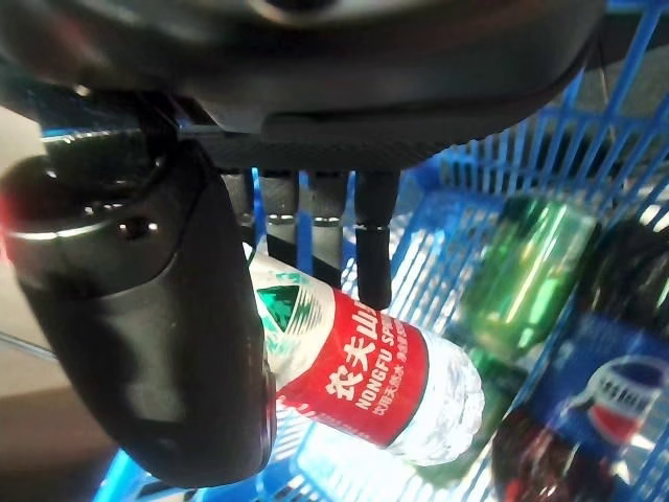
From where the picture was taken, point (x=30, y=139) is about 0.393 m away.
